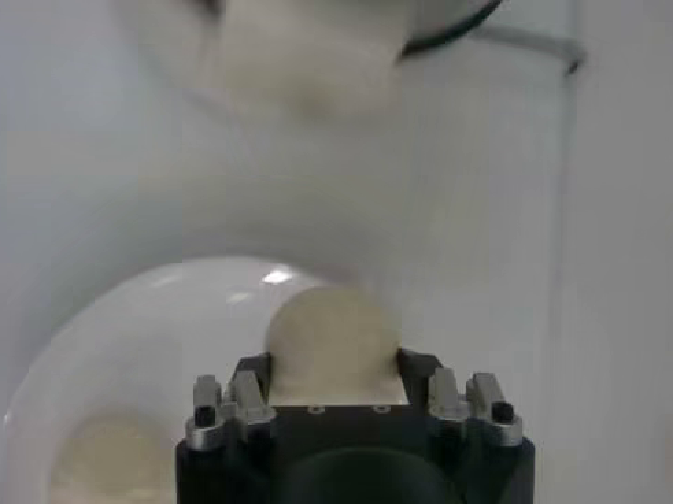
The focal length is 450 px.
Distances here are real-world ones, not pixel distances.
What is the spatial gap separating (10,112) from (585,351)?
22.56 inches

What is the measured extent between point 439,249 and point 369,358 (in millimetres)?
235

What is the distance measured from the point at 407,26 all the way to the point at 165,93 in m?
0.23

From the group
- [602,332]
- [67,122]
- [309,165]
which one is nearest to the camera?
[67,122]

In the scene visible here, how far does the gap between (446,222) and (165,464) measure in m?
0.32

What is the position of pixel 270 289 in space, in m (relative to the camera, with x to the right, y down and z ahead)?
(-0.053, 0.030, 0.361)

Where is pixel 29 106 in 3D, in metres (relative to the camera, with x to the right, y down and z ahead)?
(-0.229, -0.109, 0.325)

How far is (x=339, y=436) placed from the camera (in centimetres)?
14.8

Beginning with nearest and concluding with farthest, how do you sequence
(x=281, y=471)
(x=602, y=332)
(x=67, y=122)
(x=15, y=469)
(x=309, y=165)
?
(x=281, y=471) < (x=15, y=469) < (x=67, y=122) < (x=309, y=165) < (x=602, y=332)

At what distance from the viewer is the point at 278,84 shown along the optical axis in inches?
7.80

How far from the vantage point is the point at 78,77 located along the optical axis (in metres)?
0.34

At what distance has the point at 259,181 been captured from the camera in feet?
1.25

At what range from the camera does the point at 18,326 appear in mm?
317

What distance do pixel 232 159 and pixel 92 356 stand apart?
187 millimetres

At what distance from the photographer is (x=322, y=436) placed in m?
0.15

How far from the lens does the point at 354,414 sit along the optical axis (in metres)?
0.16

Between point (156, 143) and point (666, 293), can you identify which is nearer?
point (156, 143)

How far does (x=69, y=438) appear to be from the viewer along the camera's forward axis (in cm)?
31.8

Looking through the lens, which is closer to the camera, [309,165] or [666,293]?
[309,165]

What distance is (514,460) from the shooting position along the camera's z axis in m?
0.14

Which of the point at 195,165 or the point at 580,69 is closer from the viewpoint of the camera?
the point at 195,165

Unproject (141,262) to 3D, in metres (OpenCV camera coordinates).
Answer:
(-0.153, 0.008, 0.347)

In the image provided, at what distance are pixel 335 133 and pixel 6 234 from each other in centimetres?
27.2
